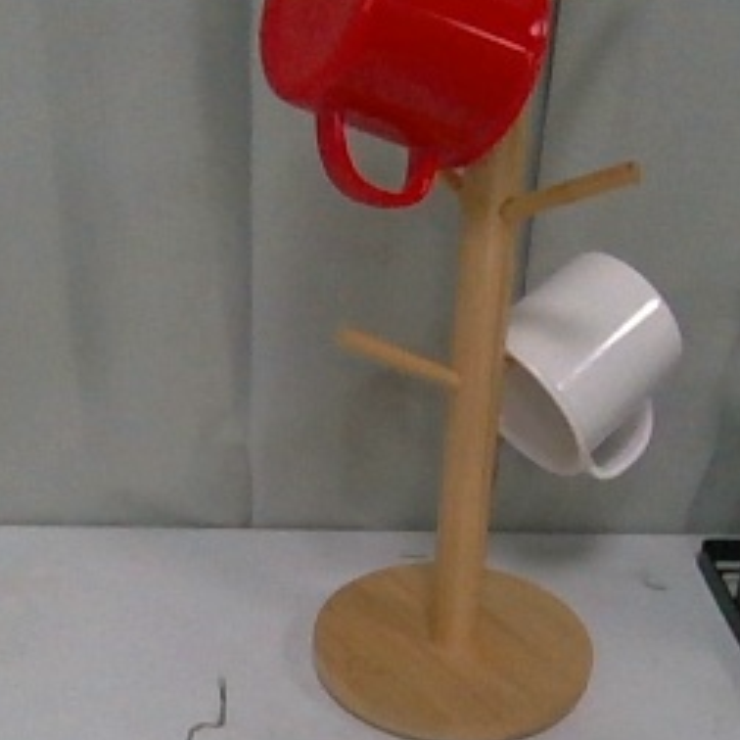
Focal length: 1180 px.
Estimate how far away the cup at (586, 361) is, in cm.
48.7
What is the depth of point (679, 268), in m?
0.534
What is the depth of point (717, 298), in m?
0.544
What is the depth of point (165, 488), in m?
0.617
